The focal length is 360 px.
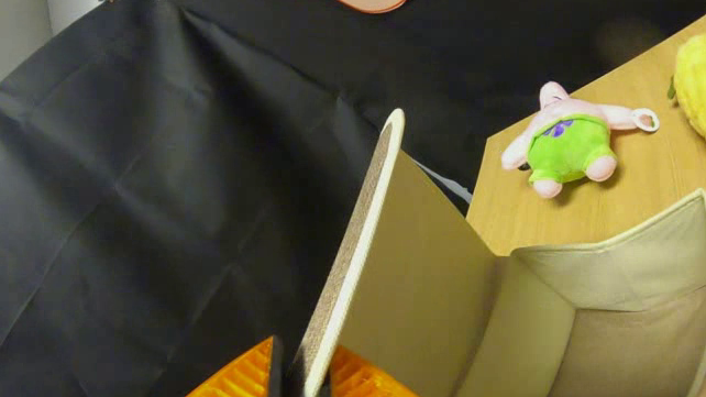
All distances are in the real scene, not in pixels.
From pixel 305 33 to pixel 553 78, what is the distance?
69.9 cm

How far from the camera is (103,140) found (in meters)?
0.81

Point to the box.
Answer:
[620,332]

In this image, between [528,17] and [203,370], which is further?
[203,370]

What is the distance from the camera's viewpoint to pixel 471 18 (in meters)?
0.69

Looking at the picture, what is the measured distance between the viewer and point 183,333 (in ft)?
2.44

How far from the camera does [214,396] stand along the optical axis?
84mm

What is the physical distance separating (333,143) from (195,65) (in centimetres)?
52.6

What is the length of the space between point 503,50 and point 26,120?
4.312 ft

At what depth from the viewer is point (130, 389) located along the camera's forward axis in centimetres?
63.5

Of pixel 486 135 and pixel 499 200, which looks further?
pixel 486 135

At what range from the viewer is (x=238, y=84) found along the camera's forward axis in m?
1.02

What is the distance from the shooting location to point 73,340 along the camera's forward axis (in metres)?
0.61

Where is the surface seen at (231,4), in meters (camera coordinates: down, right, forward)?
(-0.719, -0.367, 0.957)

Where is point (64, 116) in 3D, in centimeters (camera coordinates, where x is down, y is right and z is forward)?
(-27.7, -82.3, 77.3)

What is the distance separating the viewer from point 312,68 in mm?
1069

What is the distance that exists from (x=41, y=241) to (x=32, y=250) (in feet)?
0.13
